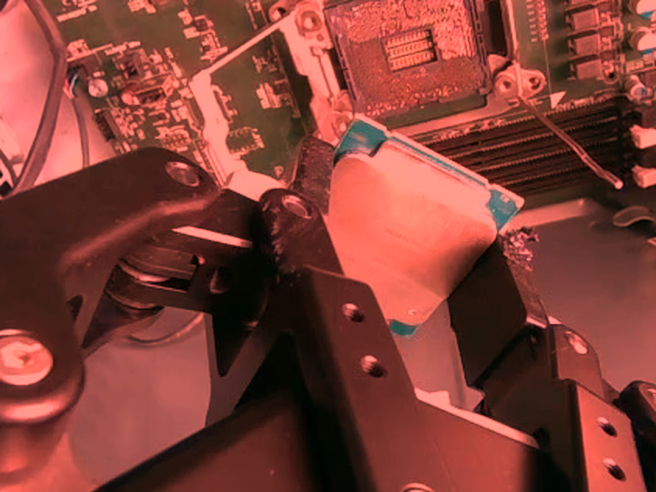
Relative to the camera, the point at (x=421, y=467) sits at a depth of 7 centimetres.
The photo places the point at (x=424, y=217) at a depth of 14 centimetres.
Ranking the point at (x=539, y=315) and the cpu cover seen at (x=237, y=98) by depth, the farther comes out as the cpu cover seen at (x=237, y=98).
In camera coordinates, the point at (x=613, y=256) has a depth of 26 centimetres.
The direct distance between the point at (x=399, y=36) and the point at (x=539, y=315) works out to 16 centimetres.
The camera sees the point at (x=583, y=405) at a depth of 9 centimetres.
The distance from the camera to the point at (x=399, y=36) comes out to 25 centimetres.
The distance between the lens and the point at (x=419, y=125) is 27 centimetres.
